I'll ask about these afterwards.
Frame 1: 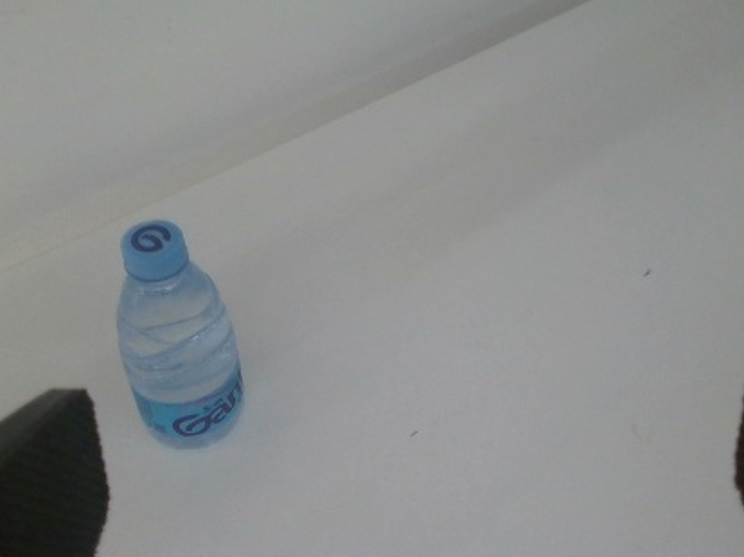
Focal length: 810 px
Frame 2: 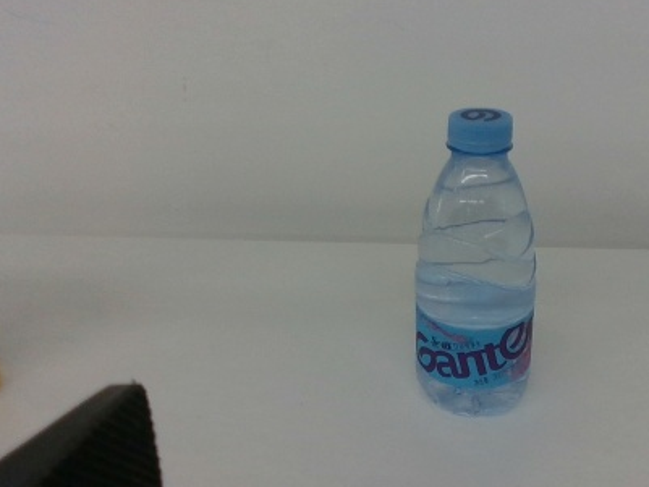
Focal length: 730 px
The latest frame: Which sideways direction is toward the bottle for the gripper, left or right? right
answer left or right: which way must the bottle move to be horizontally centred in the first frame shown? right
